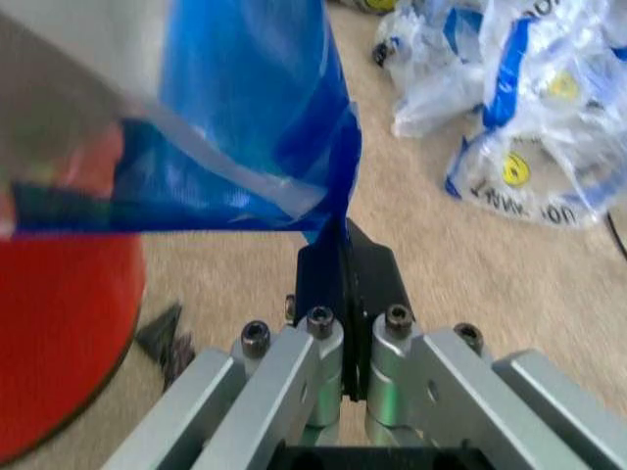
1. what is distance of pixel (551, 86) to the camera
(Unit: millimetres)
around 562 mm
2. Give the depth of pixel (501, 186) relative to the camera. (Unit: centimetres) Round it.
around 57 cm
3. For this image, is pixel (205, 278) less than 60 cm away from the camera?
yes
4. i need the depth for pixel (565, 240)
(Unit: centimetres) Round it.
around 56 cm
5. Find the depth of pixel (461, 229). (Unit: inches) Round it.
around 21 in
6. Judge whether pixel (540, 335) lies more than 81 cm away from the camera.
no
